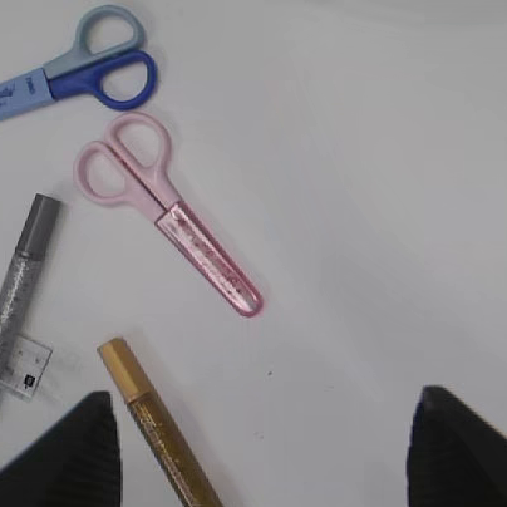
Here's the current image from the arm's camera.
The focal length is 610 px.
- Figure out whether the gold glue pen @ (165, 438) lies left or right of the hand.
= left
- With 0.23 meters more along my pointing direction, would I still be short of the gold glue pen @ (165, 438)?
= No
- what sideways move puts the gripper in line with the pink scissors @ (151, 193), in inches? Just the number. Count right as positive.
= -2.1
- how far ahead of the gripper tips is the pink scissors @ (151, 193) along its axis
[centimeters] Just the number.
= 20.7
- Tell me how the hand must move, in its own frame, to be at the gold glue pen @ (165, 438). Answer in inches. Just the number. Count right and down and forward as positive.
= -1.8, 4.9, 5.8
